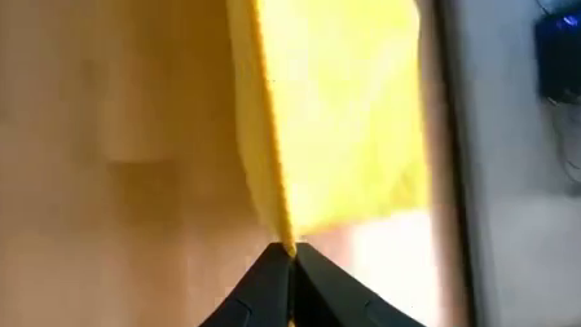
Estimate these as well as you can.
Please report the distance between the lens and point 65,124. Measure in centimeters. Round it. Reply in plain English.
Roughly 19cm.
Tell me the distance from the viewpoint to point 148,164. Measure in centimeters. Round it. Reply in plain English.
Looks like 21cm.
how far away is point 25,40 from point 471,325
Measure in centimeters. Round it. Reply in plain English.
About 39cm, straight-line.
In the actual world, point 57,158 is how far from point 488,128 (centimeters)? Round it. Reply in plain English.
It comes to 35cm.
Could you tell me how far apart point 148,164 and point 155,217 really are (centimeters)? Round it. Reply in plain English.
3cm or so.
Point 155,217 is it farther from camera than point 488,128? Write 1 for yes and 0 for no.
0
